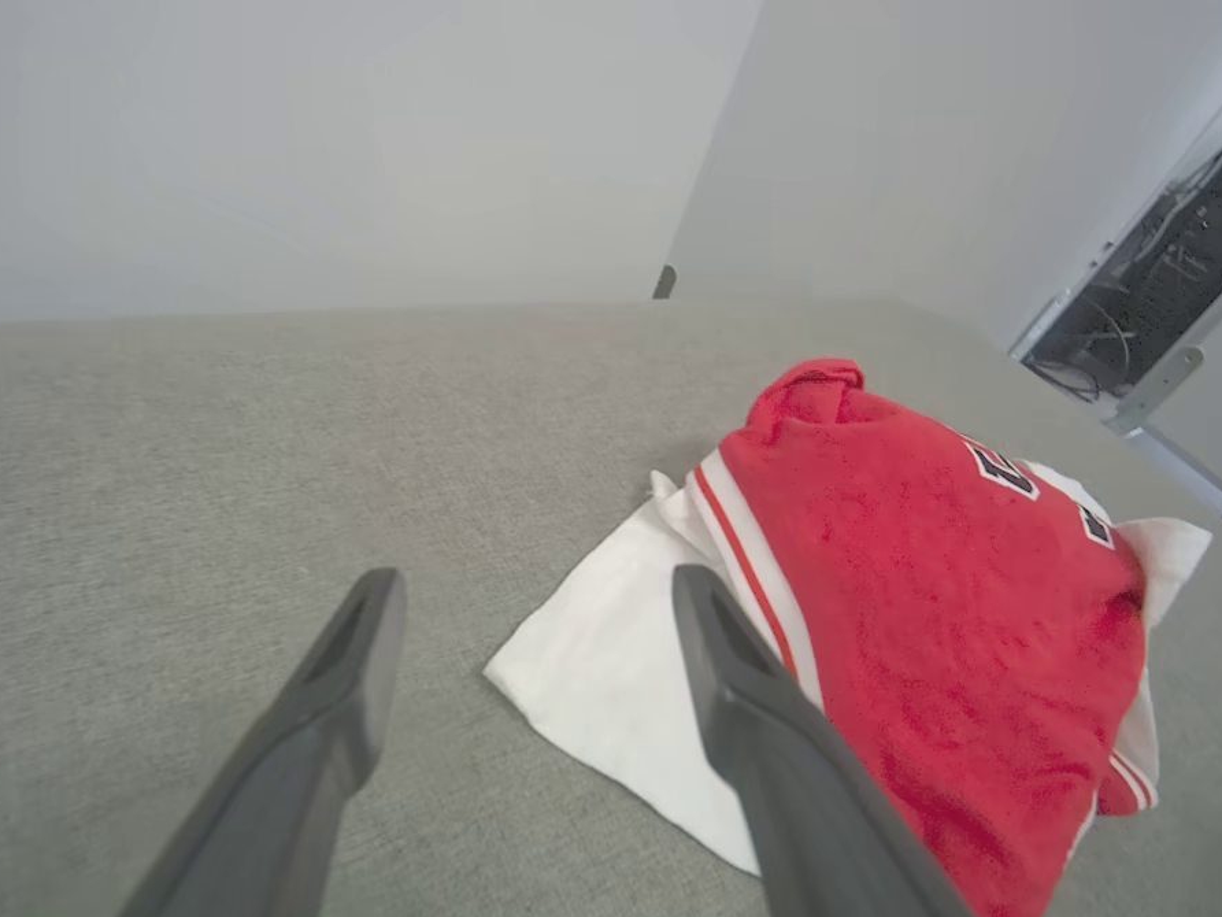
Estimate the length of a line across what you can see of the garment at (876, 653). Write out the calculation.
Physical span ~ 20.8 cm
Edges: (619, 530), (1155, 787)
Span in the image = sqrt((1155 - 619)**2 + (787 - 530)**2) = 594 px
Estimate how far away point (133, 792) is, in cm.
16.5
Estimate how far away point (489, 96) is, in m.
0.52
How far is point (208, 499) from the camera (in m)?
0.24
